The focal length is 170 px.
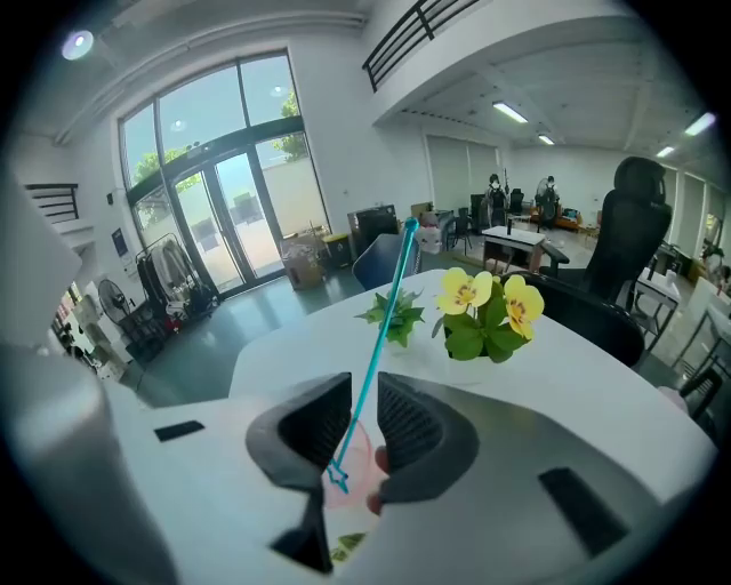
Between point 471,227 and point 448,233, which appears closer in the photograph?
point 448,233

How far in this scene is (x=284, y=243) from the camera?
8.072ft

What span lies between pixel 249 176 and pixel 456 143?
438.9 centimetres

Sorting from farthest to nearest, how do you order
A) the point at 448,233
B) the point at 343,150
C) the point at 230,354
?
1. the point at 448,233
2. the point at 343,150
3. the point at 230,354

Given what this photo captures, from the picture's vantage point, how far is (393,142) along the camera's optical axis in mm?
2588

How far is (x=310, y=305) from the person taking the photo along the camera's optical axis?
2.090 metres

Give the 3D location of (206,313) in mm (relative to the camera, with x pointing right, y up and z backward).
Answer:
(-2619, -394, -2252)

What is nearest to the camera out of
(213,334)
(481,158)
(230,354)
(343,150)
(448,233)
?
(230,354)

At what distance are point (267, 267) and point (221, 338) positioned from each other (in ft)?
4.965

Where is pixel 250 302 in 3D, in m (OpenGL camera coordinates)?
(-1.814, -0.197, -2.464)

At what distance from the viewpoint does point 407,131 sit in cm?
257.4

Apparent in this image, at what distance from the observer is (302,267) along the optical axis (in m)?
2.344

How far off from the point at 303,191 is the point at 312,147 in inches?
28.97

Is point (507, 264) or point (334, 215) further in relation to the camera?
point (334, 215)

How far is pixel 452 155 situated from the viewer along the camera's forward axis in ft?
10.257

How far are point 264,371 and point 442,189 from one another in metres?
4.343

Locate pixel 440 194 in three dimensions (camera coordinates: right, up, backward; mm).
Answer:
(1690, 2119, -3378)

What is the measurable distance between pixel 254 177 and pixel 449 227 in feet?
11.763

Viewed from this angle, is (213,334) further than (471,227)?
No

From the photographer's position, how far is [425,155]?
2884mm

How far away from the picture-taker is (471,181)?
3558 millimetres

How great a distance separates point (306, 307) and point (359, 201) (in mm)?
2057

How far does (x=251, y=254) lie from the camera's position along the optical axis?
8.850 feet
